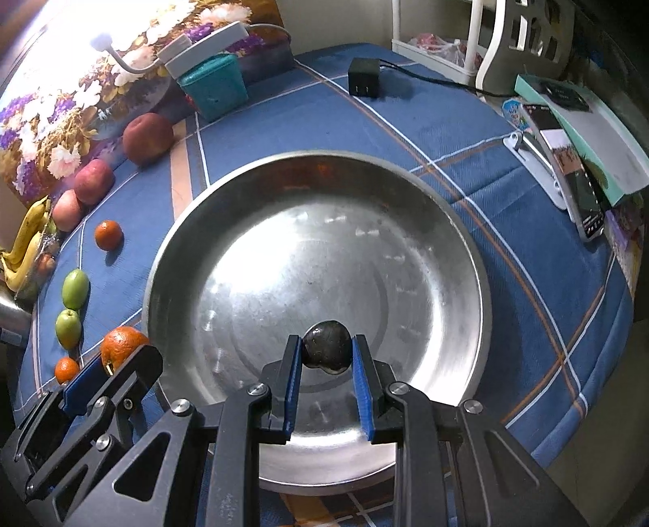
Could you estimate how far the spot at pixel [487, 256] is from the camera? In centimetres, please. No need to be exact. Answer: Its depth is about 16 cm.
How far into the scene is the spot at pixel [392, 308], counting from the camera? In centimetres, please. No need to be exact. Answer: That's 16 cm.
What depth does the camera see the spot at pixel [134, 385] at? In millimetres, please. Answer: It's roughly 79 mm from the lens.
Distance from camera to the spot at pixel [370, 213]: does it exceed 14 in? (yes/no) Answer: No
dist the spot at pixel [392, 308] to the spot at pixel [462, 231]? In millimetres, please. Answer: Close to 68 mm.
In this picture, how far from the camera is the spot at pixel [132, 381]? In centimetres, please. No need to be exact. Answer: It's roughly 8 cm from the lens.
